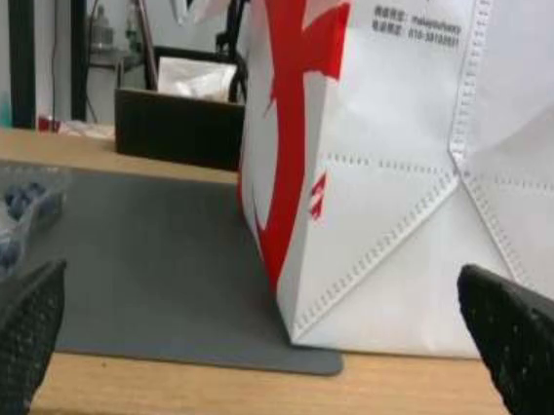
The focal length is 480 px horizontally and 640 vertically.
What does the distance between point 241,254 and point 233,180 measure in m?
0.27

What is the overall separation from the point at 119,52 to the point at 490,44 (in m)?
1.79

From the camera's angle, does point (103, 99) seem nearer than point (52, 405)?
No

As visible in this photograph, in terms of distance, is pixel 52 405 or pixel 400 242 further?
pixel 400 242

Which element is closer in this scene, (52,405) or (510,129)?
(52,405)

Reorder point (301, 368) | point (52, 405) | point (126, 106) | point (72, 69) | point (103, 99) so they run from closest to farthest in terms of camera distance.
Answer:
1. point (52, 405)
2. point (301, 368)
3. point (126, 106)
4. point (72, 69)
5. point (103, 99)

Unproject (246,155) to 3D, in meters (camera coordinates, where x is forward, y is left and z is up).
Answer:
(0.455, 0.032, 0.037)

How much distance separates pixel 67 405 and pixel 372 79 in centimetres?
21.9

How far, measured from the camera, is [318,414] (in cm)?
26.0

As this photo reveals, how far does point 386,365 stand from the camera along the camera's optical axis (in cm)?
31.6

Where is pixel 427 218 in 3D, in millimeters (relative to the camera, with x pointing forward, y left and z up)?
(312, -94, -6)

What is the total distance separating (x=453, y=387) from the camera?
0.31m

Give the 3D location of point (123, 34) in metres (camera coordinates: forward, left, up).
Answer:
(2.701, 0.902, 0.755)

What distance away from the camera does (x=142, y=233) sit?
0.45m

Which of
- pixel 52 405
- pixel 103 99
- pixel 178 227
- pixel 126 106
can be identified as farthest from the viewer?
pixel 103 99

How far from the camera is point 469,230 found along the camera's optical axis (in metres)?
0.32

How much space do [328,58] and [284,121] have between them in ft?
0.22

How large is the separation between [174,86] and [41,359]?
0.71m

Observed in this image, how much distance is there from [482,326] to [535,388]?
0.065ft

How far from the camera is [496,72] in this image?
303 mm

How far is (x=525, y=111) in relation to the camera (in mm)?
310

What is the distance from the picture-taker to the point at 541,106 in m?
0.31

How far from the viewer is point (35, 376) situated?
9.5cm
